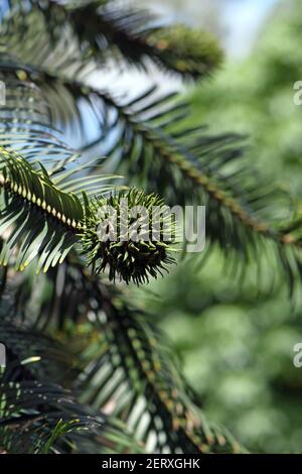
Query: The green pine cone near [128, 236] and the spot at pixel [2, 338]: which one is nearer to the camera?
Result: green pine cone near [128, 236]
Query: The spot at pixel [26, 209] is how far from the camera, in m? Just the number.
Result: 1.020
Query: So is the spot at pixel [123, 230] further from the camera than 2 metres, would you say? Yes or no?
Result: No.
Query: how far away is the spot at pixel [64, 219] from the camera in this shot
[m] Just the number.
Result: 0.984
Query: Could you tell me how far apart the spot at pixel [64, 219] and the green pine cone near [128, 236] really are, in m? Just the number.
Result: 0.077
